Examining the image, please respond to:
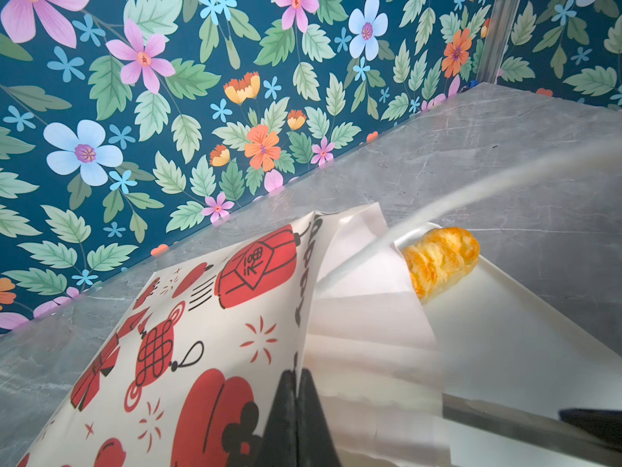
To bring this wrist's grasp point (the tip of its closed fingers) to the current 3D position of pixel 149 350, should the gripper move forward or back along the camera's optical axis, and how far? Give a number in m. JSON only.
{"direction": "forward", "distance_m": 0.065}

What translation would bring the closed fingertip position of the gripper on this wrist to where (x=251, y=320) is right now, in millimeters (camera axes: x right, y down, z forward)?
(-23, -13, 30)

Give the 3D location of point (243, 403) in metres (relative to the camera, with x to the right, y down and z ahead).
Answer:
(-0.026, 0.062, 0.100)

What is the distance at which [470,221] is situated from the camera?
0.385 meters

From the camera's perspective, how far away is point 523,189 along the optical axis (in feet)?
1.334

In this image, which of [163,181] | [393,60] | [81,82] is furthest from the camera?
[393,60]

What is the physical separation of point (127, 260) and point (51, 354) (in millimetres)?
163

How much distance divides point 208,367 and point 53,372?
391 millimetres

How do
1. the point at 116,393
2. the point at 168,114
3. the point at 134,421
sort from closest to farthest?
the point at 134,421 → the point at 116,393 → the point at 168,114

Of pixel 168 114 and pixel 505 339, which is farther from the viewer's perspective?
pixel 168 114

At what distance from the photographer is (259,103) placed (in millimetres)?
446

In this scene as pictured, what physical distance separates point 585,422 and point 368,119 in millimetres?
551

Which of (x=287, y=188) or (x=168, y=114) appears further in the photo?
(x=287, y=188)

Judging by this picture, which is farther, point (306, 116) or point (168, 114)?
point (306, 116)

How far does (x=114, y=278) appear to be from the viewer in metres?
0.456

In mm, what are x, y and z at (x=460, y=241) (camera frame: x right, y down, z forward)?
(172, 8, 309)

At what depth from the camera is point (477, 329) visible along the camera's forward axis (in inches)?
11.17

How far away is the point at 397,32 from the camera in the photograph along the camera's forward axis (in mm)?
512

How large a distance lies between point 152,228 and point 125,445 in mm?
402

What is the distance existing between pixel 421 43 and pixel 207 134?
466 millimetres

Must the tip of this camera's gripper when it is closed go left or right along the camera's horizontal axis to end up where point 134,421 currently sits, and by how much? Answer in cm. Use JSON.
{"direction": "left", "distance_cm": 8.5}

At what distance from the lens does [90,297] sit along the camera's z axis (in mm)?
412

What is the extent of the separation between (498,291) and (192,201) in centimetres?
47.5

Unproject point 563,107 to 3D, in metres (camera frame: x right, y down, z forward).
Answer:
(0.477, -0.223, 0.521)

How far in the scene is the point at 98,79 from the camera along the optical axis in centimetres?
32.8

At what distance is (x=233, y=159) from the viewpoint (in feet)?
1.539

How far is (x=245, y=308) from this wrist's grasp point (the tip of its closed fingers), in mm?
51
